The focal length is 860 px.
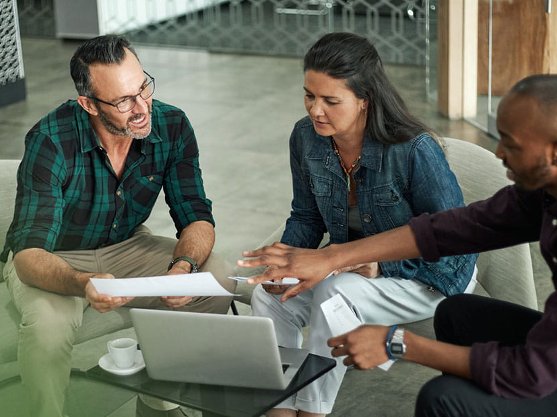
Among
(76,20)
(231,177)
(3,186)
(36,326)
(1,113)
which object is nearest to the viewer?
(36,326)

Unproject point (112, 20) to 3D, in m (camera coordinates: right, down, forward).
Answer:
(-1.61, -1.82, 8.29)

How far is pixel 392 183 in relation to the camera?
2.30 metres

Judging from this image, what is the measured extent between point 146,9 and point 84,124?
648 cm

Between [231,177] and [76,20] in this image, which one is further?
[76,20]

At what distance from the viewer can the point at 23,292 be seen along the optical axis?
7.40ft

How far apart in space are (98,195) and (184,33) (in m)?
6.21

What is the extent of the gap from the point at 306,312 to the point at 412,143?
532 millimetres

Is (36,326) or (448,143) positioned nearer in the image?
(36,326)

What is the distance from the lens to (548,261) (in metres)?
1.74

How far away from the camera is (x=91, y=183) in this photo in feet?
8.08

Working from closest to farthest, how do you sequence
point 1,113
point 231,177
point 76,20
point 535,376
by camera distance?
point 535,376
point 231,177
point 1,113
point 76,20

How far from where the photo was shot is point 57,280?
2205 millimetres

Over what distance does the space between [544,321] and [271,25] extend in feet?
23.9

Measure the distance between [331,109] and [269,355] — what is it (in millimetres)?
765

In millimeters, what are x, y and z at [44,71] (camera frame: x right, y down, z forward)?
(-1995, -1168, 7249)

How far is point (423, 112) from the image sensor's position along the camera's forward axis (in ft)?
19.0

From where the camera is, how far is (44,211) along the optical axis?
2.32 meters

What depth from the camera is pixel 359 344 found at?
5.56 ft

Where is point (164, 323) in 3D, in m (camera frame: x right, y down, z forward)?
(-0.24, 0.24, 1.80)

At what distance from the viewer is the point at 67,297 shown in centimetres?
225

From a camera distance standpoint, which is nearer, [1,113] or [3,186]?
[3,186]

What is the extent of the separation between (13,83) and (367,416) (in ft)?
15.4
